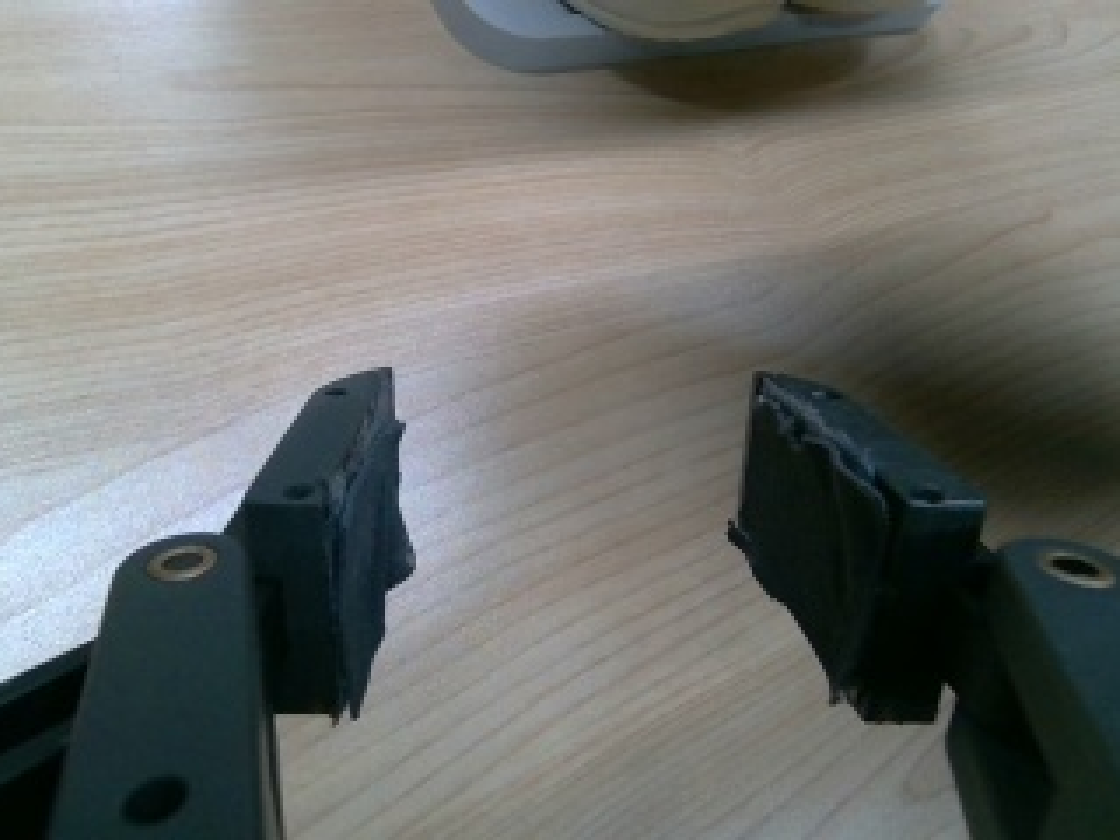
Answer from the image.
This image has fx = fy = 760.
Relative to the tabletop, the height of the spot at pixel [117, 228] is 0.0 cm.
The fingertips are 6.0 cm off the tabletop.
